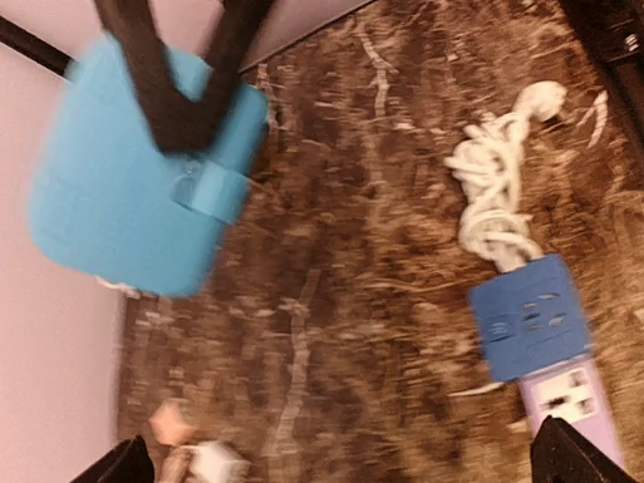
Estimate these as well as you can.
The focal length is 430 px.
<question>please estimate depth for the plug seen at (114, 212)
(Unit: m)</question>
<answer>The plug seen at (114, 212) sits about 0.101 meters away.</answer>
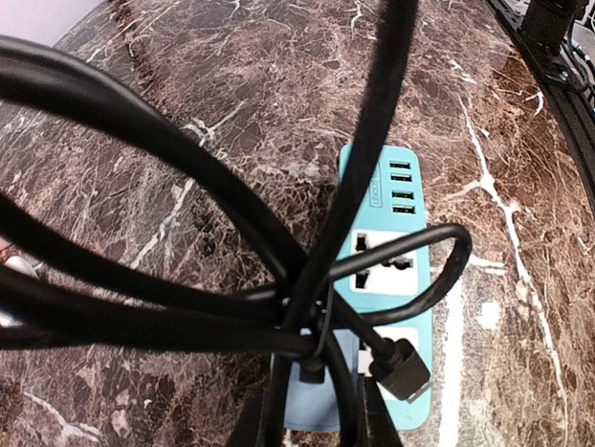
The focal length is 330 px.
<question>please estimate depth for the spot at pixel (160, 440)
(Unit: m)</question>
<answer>The spot at pixel (160, 440) sits about 0.141 meters away.</answer>
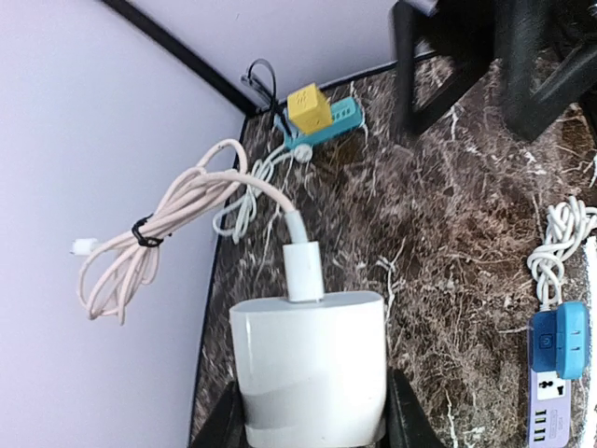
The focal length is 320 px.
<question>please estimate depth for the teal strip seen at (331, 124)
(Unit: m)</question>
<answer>The teal strip seen at (331, 124) sits about 0.567 meters away.</answer>
